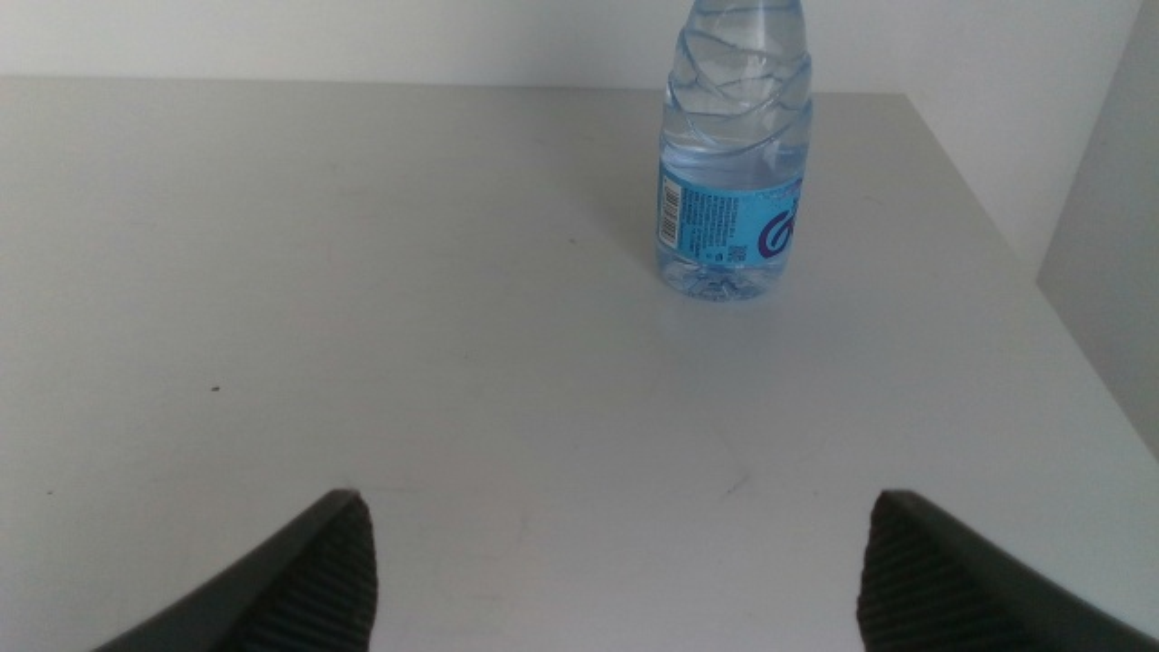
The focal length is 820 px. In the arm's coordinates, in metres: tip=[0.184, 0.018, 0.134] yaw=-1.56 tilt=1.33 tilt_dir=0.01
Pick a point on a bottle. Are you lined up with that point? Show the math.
Bottle: pixel (737, 105)
Going straight down, the gripper lands: below the image
Offset right in the image ≈ 0.056 m
Offset up in the image ≈ 0.245 m
Image right, in the arm's axes = (cos(yaw), sin(yaw)) = (cos(-1.56), sin(-1.56)) = (0.011, -1.000)
Image up, in the arm's axes = (-sin(yaw), cos(yaw)) = (1.000, 0.011)
Move = offset right · image right + offset up · image up = 0.056 · (0.011, -1.000) + 0.245 · (1.000, 0.011) = (0.246, -0.053) m
New position = tip + move = (0.184, 0.018) + (0.246, -0.053) = (0.430, -0.035) m
Length of the move = √(0.246² + (-0.053)²) = 0.252 m
Lined up (within 0.02 m)? 0.252 ≥ 0.02, so no
